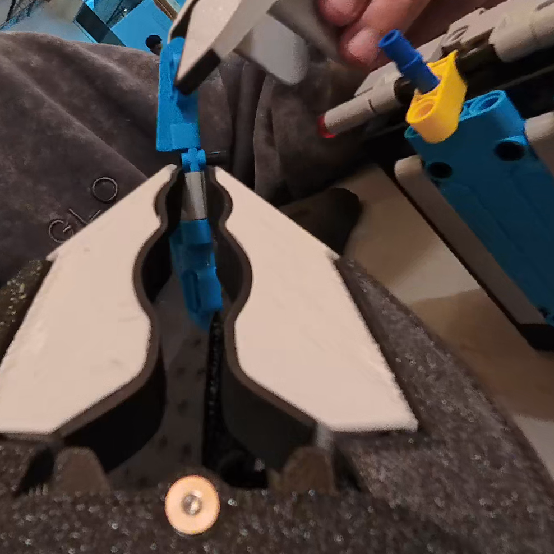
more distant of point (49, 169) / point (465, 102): Point (49, 169)
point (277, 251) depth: 98 millimeters
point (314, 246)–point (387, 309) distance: 21 millimeters
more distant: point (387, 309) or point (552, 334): Point (552, 334)
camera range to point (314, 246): 101 millimeters
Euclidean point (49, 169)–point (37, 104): 58 millimeters
